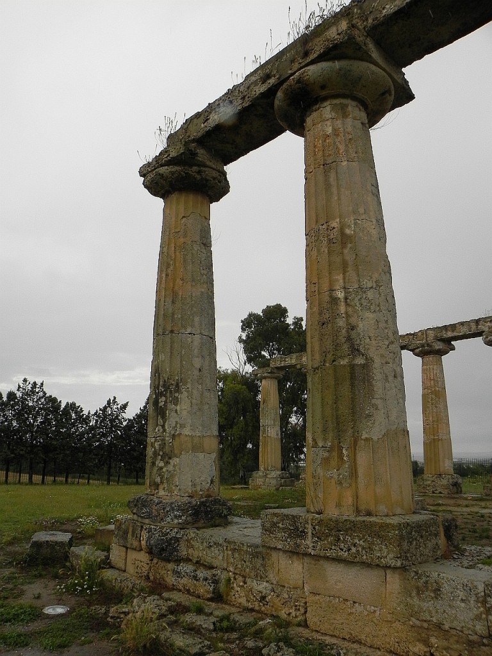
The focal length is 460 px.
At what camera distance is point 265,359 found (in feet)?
121

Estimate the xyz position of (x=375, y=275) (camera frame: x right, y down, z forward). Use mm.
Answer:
(1390, -569, 4977)

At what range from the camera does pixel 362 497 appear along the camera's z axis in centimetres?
440

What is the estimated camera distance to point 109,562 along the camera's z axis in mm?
7051

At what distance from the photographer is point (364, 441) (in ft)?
14.8

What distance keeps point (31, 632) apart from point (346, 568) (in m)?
3.52

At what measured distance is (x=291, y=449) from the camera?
39844 mm

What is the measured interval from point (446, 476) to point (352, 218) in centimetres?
1818

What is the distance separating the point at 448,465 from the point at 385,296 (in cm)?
1821

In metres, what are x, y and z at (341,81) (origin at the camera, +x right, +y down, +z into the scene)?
(1.13, -2.93, 5.48)

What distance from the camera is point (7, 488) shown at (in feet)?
88.5

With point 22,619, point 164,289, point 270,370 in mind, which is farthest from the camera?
point 270,370

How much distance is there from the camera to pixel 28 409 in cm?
4125

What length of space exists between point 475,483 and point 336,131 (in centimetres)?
3306

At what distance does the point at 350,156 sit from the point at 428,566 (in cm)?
430

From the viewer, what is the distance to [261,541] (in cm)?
507

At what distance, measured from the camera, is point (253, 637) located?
14.4ft

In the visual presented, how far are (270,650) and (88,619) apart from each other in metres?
2.52

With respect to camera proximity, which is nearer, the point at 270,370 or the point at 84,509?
the point at 84,509

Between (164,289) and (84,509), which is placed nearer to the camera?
(164,289)

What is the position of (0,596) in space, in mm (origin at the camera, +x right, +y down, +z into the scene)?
(-3259, 3566, 6148)

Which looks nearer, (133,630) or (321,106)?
(133,630)

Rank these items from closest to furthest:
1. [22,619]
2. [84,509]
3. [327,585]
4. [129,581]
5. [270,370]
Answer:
[327,585] → [22,619] → [129,581] → [84,509] → [270,370]
